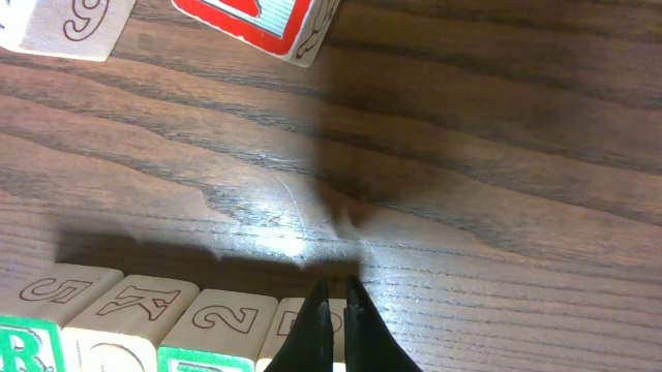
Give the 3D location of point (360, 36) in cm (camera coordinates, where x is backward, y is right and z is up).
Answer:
(-9.8, 1.0, 4.3)

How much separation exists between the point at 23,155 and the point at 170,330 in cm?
8.3

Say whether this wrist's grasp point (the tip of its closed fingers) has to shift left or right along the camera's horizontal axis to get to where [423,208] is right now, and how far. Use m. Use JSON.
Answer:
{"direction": "right", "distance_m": 0.032}

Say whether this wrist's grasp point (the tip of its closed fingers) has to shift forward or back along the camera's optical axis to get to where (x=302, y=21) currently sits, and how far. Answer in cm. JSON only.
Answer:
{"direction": "back", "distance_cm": 2.4}

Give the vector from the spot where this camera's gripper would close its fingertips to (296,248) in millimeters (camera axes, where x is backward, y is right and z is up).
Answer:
(-24, -11, 12)

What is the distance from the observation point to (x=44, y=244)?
129 millimetres

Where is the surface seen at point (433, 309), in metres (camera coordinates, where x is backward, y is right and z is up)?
(-0.119, 0.038, -0.045)

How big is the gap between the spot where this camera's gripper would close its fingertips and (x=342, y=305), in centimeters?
2.5

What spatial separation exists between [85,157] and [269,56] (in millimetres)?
76

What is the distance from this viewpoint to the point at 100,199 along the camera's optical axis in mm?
121

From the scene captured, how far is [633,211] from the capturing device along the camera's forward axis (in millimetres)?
103

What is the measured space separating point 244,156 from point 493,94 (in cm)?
8.0

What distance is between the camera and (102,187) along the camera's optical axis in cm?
12.0

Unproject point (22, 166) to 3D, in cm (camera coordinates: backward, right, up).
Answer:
(-12.1, -11.1, 0.6)

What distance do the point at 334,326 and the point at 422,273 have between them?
0.115 feet

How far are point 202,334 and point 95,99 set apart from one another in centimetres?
8.5

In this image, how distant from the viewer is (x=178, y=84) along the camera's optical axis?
10.7 centimetres

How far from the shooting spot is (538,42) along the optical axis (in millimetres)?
94

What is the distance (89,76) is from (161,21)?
32mm

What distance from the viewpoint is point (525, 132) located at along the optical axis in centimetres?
10.0

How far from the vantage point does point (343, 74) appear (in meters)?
0.10

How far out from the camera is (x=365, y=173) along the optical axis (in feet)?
0.36
